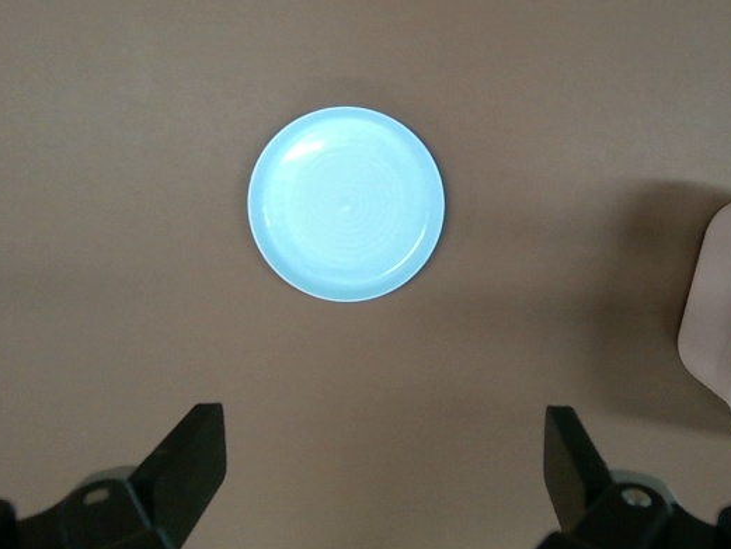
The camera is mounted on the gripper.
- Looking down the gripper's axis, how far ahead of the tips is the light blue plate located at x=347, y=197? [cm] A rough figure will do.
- ~37 cm
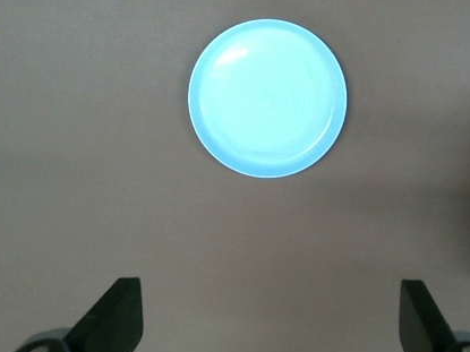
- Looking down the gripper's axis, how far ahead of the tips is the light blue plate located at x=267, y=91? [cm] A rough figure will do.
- ~37 cm
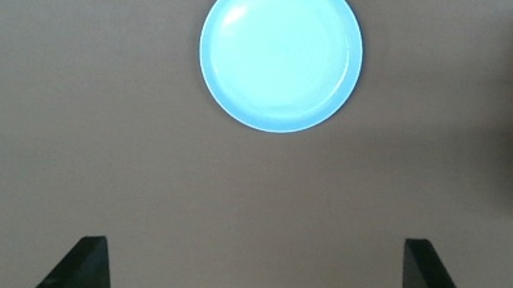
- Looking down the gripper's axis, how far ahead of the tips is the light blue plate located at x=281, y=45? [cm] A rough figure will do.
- ~43 cm
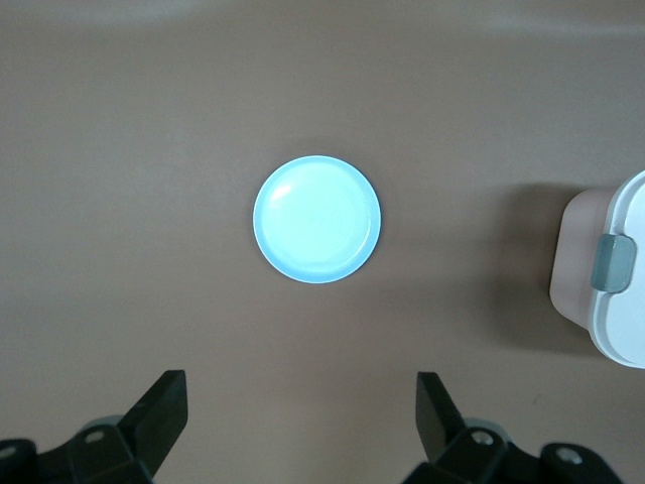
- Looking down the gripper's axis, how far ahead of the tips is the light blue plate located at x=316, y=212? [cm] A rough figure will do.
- ~43 cm
